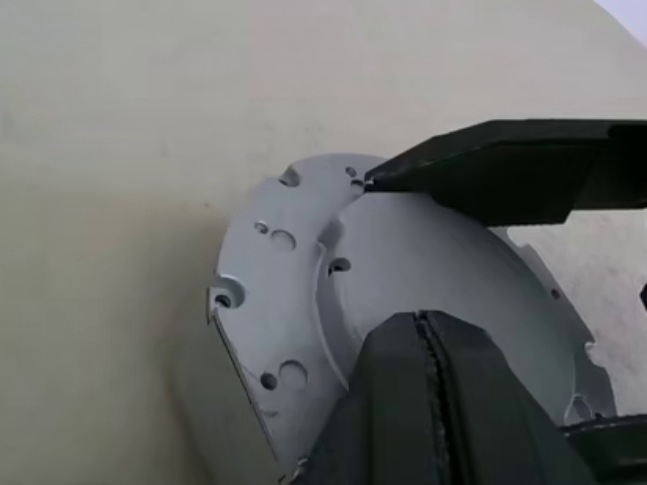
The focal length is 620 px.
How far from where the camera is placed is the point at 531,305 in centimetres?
13.4

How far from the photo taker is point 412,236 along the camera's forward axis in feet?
0.419

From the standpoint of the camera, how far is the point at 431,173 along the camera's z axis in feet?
0.424

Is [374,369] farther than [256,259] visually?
No

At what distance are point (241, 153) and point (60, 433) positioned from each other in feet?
0.335

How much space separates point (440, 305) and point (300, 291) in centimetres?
2.9

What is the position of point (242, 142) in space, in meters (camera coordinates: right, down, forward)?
(-0.025, -0.031, 0.194)

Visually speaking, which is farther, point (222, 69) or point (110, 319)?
point (222, 69)

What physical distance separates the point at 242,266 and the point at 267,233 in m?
0.011

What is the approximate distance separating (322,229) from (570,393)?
0.061 m

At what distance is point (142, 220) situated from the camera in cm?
15.4

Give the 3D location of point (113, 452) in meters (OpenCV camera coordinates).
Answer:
(-0.039, 0.040, 0.114)

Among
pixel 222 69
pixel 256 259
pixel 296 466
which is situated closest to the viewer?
pixel 296 466

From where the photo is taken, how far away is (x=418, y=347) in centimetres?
8.0

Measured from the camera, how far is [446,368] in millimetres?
75

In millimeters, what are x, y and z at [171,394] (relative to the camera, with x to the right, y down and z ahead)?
(-31, 32, 126)

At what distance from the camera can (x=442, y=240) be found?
131 millimetres

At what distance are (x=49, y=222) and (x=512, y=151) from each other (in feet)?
0.337

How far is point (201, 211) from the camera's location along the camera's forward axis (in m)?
0.166

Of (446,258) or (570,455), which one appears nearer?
(570,455)

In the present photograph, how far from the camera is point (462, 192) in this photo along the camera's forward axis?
0.439 feet

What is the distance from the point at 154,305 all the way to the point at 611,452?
0.097 metres

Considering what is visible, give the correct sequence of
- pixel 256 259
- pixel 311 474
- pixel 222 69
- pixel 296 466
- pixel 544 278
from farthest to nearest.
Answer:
pixel 222 69
pixel 544 278
pixel 256 259
pixel 296 466
pixel 311 474
